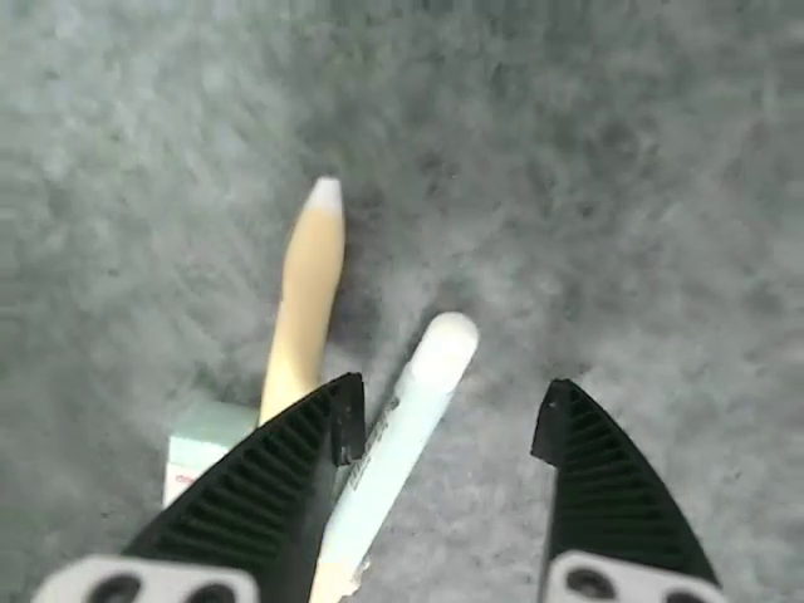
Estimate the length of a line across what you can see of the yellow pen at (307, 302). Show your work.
Physical size ≈ 1.1 cm
Endpoints: (281, 298), (332, 307)
Size in the image = √((332 - 281)² + (307 - 298)²) = 52 px
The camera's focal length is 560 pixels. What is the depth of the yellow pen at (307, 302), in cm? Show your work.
Distance from the camera = focal length · physical size / size in the image = 560 · 1.1 / 52 = 11.8 cm
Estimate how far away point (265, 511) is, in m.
0.09
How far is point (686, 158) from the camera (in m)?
0.11
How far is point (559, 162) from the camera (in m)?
0.11
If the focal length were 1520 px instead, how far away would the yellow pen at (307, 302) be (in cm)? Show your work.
Distance from the camera = focal length · physical size / size in the image = 1520 · 1.1 / 52 = 32.2 cm
